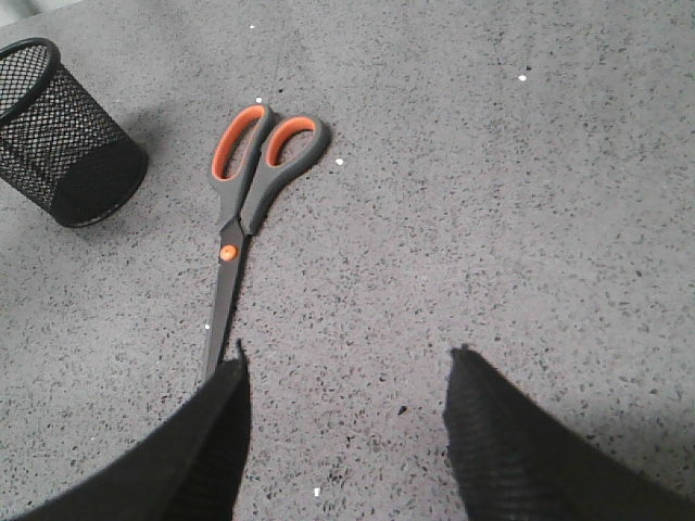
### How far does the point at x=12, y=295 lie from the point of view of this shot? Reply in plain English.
The camera sees the point at x=12, y=295 at a depth of 36.6 cm.

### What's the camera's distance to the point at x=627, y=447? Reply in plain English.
The z-distance from the camera to the point at x=627, y=447 is 20.0 cm.

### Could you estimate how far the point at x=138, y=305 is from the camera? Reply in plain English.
The photo places the point at x=138, y=305 at a depth of 32.3 cm.

